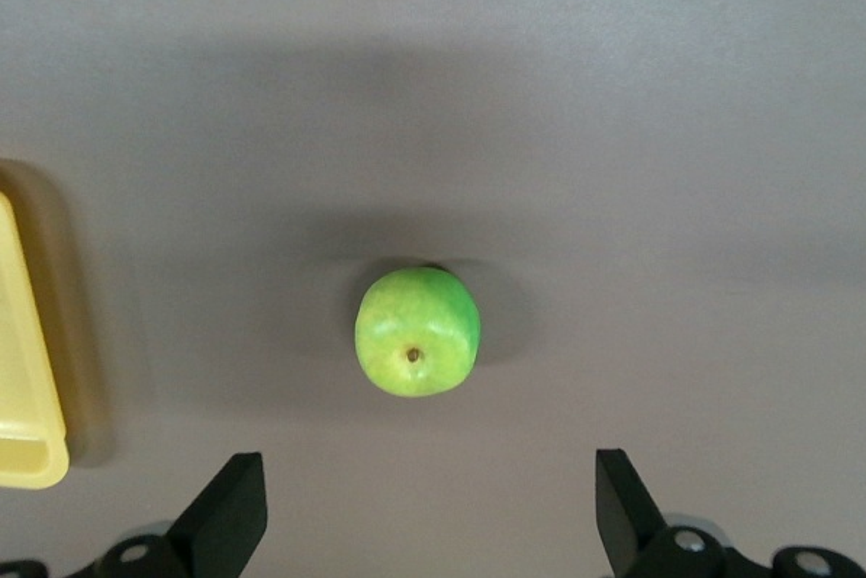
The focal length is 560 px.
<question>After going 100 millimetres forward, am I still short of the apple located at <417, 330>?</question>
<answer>Yes</answer>
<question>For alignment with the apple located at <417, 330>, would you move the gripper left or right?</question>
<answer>Left, no doubt.</answer>
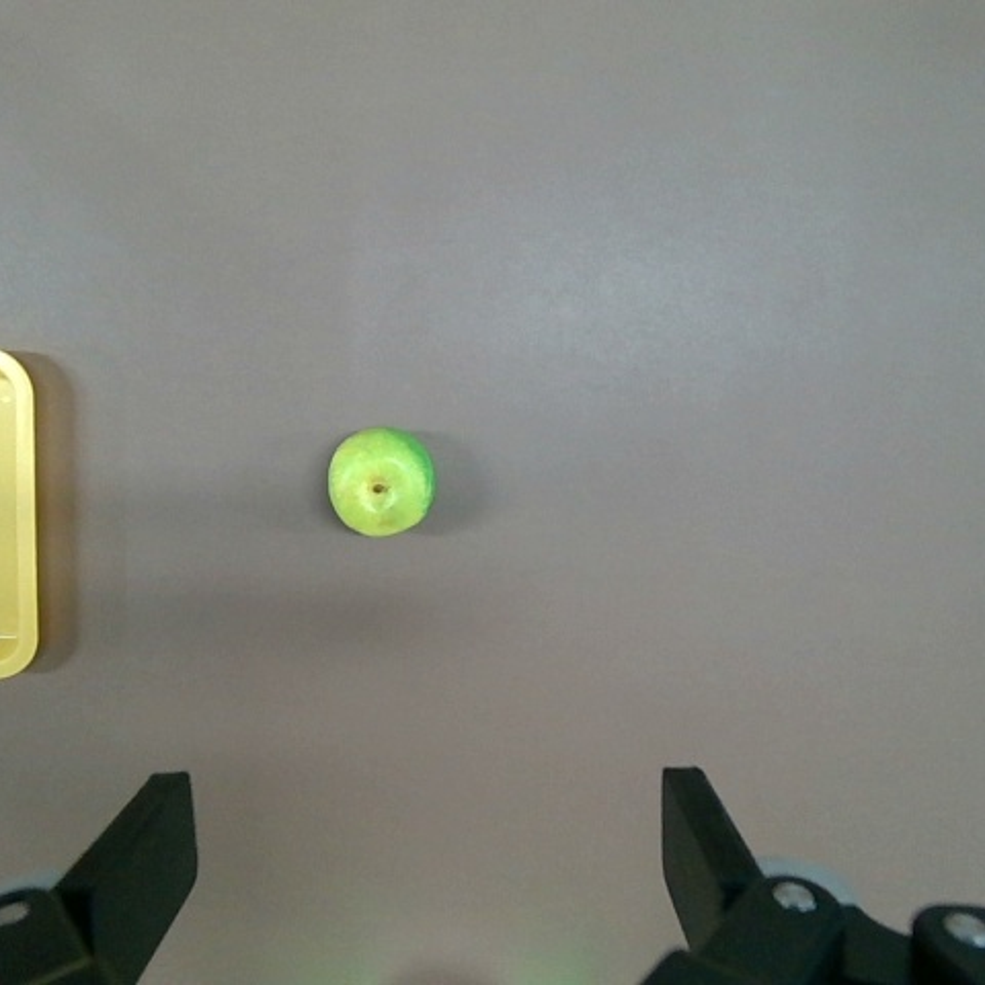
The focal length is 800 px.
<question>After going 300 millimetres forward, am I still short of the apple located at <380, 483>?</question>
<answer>Yes</answer>
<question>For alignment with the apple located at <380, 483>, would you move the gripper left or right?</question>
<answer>Left, no doubt.</answer>
